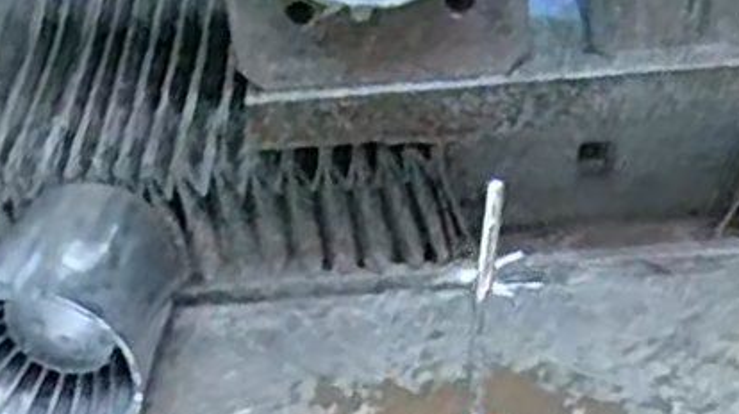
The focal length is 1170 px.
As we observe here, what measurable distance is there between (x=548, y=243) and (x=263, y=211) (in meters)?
0.161

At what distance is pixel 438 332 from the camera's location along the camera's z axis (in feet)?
1.971

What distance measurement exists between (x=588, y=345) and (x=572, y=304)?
3.4 centimetres

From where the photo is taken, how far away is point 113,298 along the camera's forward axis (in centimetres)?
52.1

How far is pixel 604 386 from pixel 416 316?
112mm

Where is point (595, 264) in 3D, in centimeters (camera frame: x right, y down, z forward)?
(12.3, 3.2, 63.3)

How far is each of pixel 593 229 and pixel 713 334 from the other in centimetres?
10.5

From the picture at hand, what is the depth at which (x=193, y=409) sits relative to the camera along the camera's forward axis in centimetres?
56.2

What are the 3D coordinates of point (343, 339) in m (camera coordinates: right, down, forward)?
(-0.013, 0.069, 0.604)

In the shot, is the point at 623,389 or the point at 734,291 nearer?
the point at 623,389

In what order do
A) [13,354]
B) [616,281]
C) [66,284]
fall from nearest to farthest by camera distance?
[66,284] < [13,354] < [616,281]

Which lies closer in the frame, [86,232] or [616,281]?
[86,232]

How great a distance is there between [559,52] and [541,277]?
14.5cm

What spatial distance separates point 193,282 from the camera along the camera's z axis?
64.2 cm

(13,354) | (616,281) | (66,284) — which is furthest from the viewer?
(616,281)

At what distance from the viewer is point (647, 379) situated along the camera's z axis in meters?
0.552

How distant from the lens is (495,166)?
613mm

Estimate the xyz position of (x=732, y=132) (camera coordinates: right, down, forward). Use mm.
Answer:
(187, -38, 598)

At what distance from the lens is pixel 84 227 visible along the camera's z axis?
549mm

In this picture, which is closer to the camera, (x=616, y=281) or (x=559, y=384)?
(x=559, y=384)

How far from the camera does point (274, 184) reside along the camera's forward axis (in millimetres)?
606

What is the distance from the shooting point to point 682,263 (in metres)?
0.626
